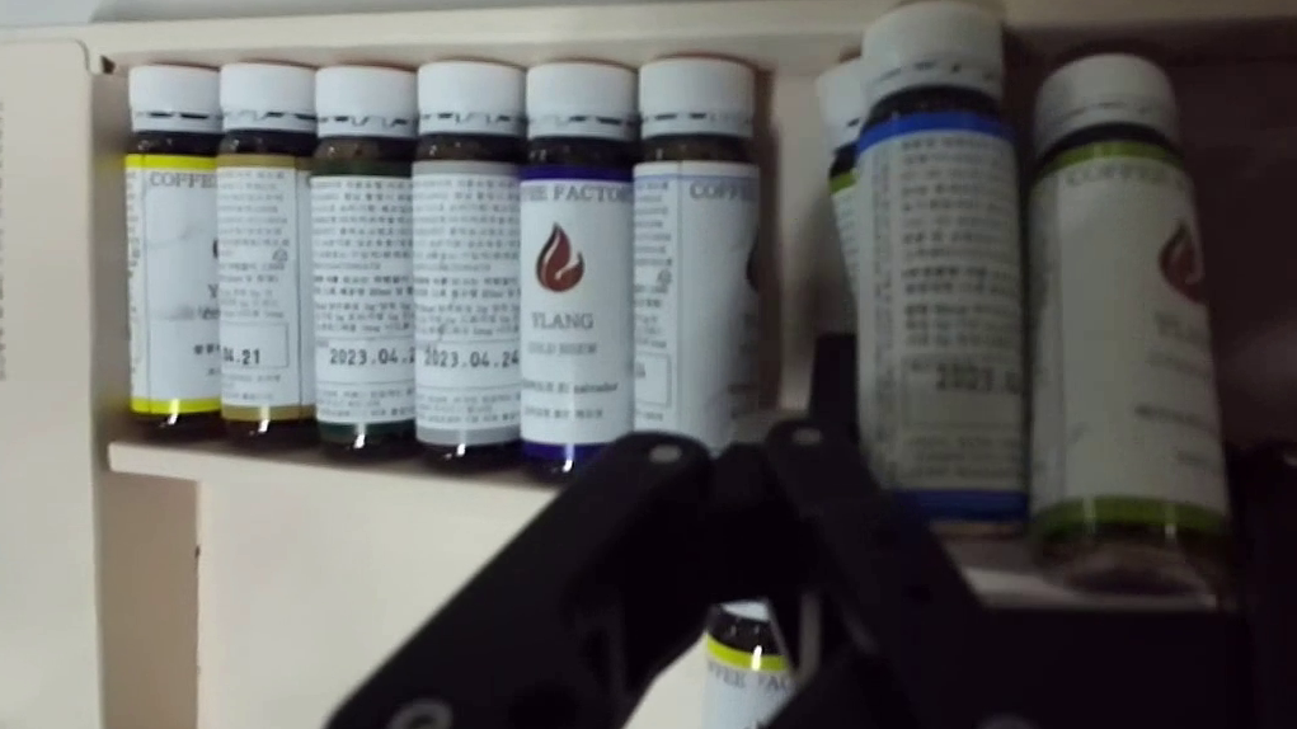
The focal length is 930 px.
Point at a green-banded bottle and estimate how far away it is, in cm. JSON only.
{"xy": [1127, 341], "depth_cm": 12.7}
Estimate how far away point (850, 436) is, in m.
0.131
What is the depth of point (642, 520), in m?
0.107
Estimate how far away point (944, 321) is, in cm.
13.3
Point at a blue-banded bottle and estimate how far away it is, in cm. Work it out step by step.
Position in the image: (940, 315)
Edge pixels: (925, 3), (940, 524)
Size in pixels = √((940 - 925)² + (524 - 3)²) = 521 px
True size ≈ 7.7 cm
Depth = focal length × true size / size in pixels = 930 × 7.7 / 521 = 13.7 cm
